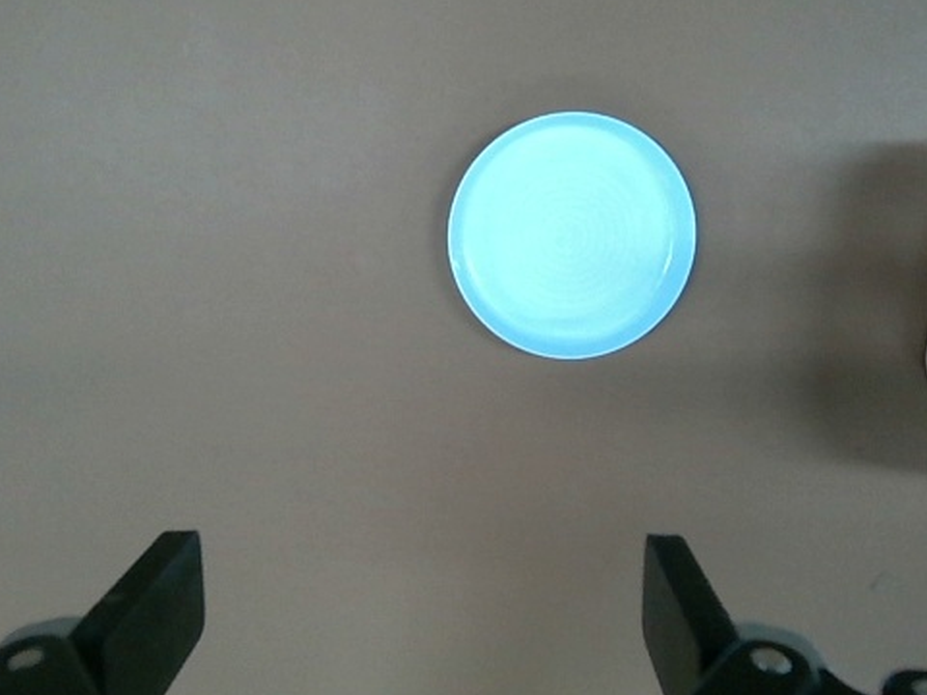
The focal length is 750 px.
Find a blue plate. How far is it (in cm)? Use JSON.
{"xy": [572, 213], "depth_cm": 57.2}
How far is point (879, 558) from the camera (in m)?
0.610
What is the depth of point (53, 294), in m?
0.596
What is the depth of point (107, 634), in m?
0.115
